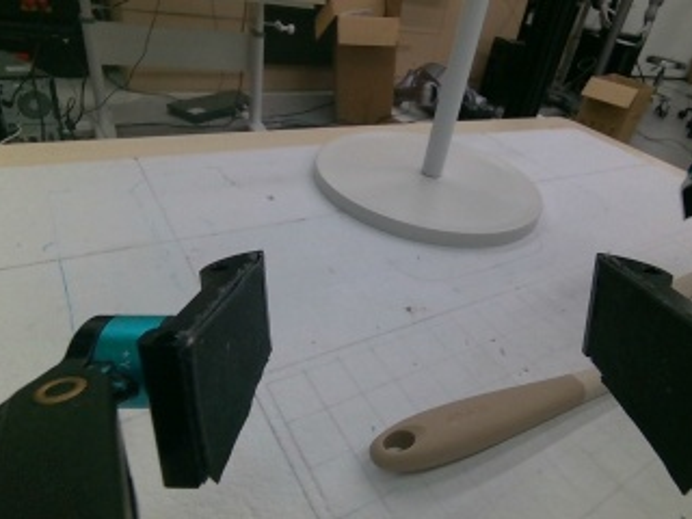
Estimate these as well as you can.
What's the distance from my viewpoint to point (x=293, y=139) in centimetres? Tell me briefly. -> That's 48.6cm.
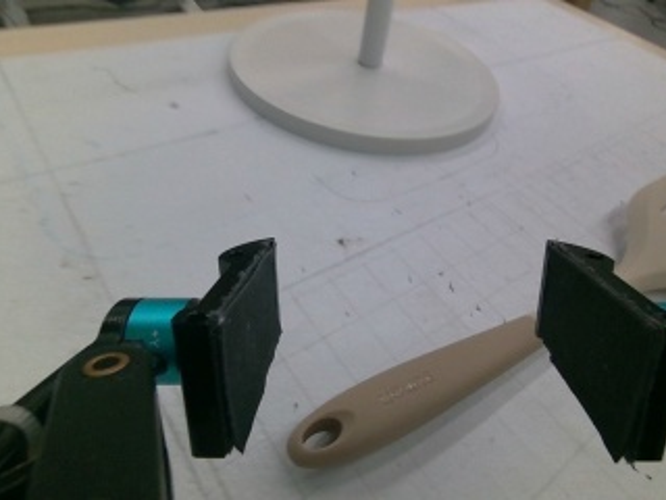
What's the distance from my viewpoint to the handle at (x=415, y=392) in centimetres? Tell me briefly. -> That's 16.4cm.
